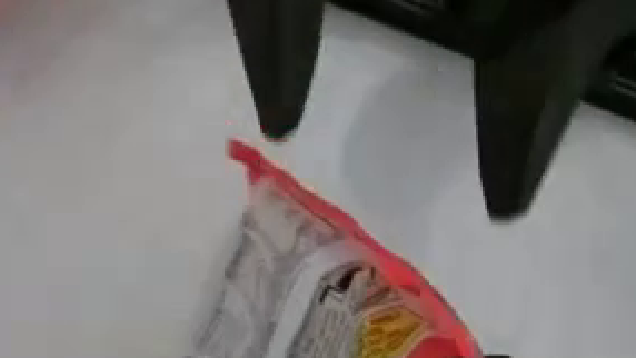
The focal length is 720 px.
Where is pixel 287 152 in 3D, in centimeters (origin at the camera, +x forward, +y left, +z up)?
(37.2, 1.4, 1.3)

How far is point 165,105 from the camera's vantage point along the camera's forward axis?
37.2 centimetres

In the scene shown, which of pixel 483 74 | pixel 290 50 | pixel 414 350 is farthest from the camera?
pixel 483 74

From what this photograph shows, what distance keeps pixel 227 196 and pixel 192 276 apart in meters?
0.050

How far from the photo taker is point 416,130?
0.413 metres

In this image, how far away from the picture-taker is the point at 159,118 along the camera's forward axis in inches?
14.34

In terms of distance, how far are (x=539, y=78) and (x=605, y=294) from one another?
22.6 centimetres

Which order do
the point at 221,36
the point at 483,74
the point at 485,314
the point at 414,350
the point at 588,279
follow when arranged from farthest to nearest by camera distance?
the point at 221,36
the point at 588,279
the point at 485,314
the point at 483,74
the point at 414,350

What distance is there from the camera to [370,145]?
39.3 cm

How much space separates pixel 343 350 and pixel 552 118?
80mm

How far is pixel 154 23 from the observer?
0.415 m

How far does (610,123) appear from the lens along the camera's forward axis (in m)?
0.478

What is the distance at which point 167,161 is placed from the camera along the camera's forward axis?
1.134 feet

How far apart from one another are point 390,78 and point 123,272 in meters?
0.213

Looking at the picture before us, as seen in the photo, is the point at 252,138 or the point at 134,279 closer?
the point at 134,279

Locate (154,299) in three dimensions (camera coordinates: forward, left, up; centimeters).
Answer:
(29.1, 6.4, -4.8)

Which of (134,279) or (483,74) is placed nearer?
(483,74)

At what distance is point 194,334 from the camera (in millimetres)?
283

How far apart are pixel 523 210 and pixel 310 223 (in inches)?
1.98

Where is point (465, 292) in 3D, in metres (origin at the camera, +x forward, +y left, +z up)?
(0.336, -0.071, -0.054)

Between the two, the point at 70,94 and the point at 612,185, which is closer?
the point at 70,94

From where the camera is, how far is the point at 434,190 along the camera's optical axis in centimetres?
38.2

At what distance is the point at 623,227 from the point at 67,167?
297 millimetres
